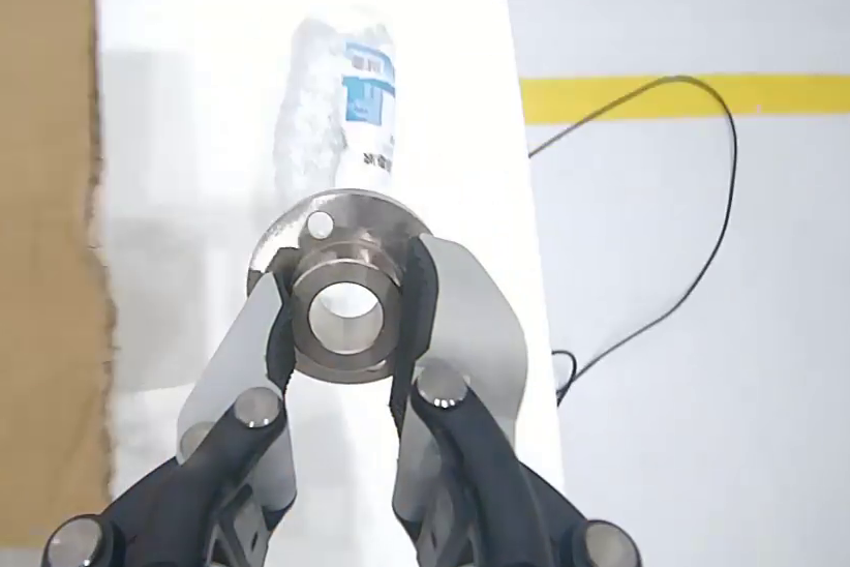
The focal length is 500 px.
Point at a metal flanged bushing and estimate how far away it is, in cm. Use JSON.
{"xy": [337, 247], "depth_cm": 12.7}
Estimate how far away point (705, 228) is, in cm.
107.9
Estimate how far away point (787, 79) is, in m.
1.177
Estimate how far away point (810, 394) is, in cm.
106.3
